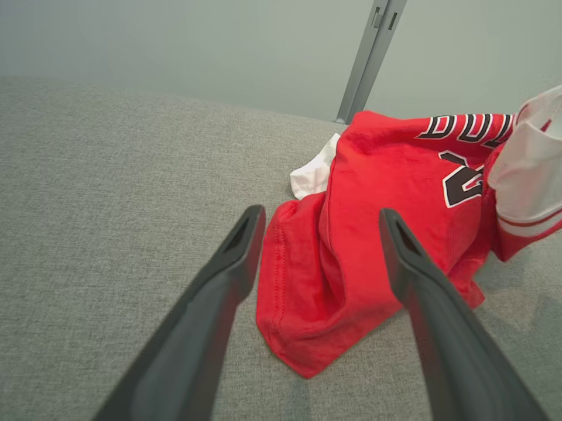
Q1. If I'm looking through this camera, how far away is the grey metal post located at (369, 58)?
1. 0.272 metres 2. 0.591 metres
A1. 2.

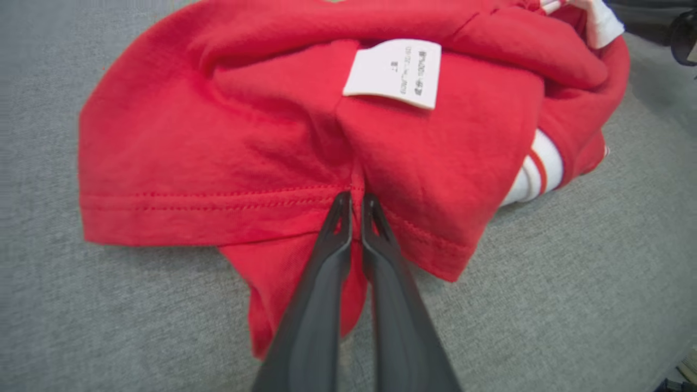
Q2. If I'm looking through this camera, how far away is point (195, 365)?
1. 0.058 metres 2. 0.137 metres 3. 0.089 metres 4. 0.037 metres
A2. 3.

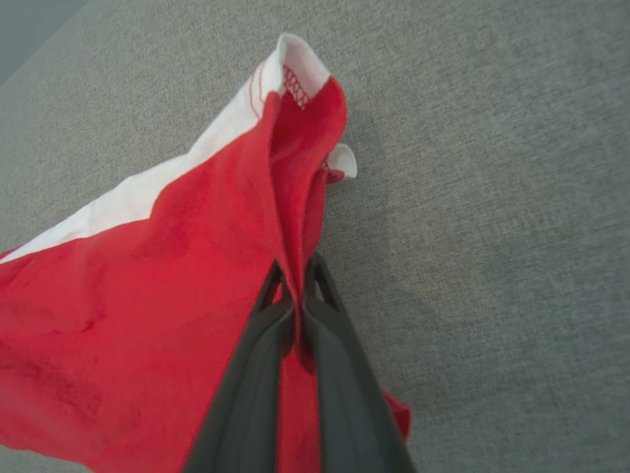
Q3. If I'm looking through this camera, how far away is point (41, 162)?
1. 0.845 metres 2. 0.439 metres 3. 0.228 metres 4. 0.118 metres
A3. 3.

